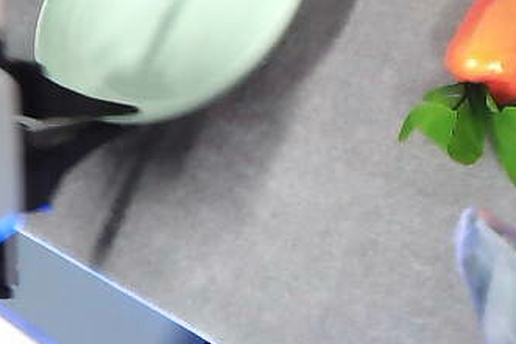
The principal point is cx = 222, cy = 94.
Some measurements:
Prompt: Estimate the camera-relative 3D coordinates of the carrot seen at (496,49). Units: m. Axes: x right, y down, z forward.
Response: (0.128, -0.021, 0.331)

